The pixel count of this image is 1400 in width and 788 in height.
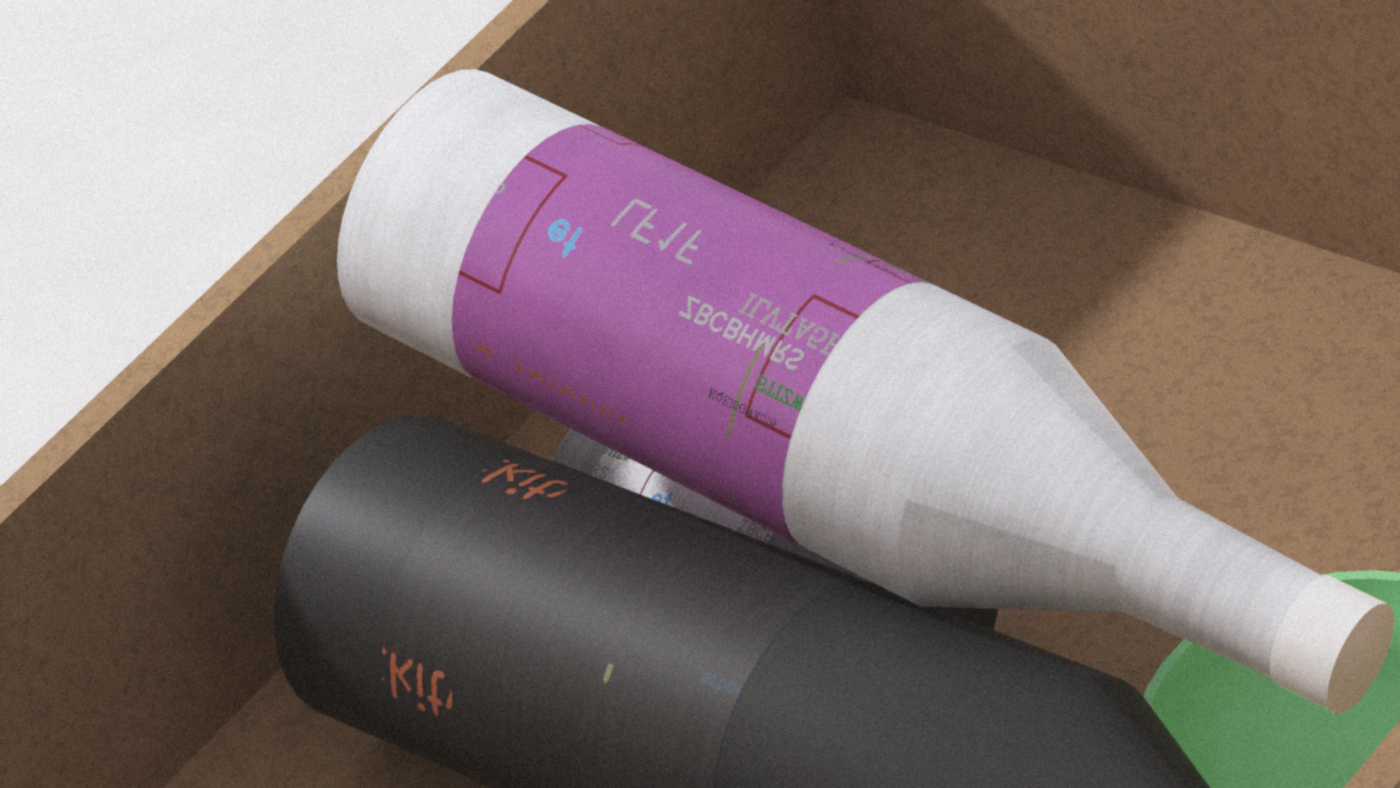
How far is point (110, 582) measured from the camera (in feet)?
5.126

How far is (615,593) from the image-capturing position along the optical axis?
58.51 inches

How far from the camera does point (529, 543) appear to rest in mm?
1507

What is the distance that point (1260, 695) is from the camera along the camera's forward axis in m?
1.524

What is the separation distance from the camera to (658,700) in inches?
57.75

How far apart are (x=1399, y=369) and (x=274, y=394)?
1.040 ft

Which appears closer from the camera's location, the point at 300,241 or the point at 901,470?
the point at 901,470

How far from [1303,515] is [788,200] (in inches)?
8.92

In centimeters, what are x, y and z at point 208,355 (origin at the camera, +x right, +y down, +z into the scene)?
(-13.5, -1.1, 156.7)

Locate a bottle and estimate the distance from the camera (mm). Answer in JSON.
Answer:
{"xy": [805, 384], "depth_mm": 1453}

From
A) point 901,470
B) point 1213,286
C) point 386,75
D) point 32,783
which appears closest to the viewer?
point 901,470

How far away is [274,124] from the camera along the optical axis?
1826 mm

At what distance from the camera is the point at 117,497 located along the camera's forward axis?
5.101ft

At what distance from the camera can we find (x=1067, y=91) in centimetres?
169.1

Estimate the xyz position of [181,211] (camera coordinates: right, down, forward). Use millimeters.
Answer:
(-163, -58, 1803)

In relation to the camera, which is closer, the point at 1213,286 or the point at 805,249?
the point at 805,249

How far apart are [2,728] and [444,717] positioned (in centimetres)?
12.4

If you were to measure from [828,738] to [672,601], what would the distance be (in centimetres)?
6.6
